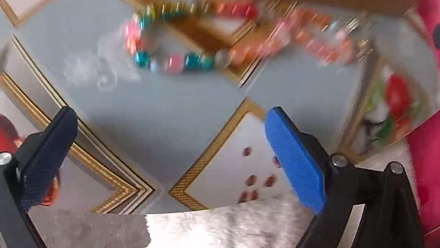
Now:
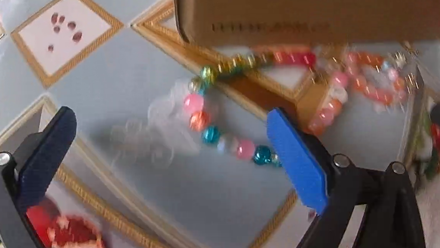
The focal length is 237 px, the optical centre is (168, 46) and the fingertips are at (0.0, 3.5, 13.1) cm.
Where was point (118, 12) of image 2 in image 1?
out of view
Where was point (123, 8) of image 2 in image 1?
out of view
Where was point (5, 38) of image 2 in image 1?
out of view
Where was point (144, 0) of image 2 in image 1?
out of view
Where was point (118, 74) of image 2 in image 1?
[76, 14]
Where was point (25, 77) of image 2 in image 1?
out of view
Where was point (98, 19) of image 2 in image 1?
out of view
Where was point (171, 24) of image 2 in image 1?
out of view
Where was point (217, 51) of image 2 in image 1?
out of view
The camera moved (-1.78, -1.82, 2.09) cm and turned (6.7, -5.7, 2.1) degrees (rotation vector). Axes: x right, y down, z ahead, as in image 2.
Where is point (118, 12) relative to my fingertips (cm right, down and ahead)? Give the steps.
Match in image 1: out of view, so can't triangulate
Estimated depth ≈ 16.6 cm
Right of the camera ≈ -3.6 cm
Down from the camera ≈ -2.5 cm
From the fingertips = (right, down, depth) − fingertips = (-3.6, -2.5, 16.6) − (0.0, 3.5, 13.1) = (-3.6, -6.0, 3.5) cm
Between the fingers? no
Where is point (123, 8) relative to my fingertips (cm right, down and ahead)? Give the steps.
Match in image 1: out of view, so can't triangulate
Estimated depth ≈ 16.8 cm
Right of the camera = (x − centre x) × depth / focal length = (123 − 168) × 16.8 / 237 = -3.2 cm
Down from the camera = (y − centre y) × depth / focal length = (8 − 46) × 16.8 / 237 = -2.7 cm
From the fingertips = (right, down, depth) − fingertips = (-3.2, -2.7, 16.8) − (0.0, 3.5, 13.1) = (-3.2, -6.2, 3.7) cm
Between the fingers? no
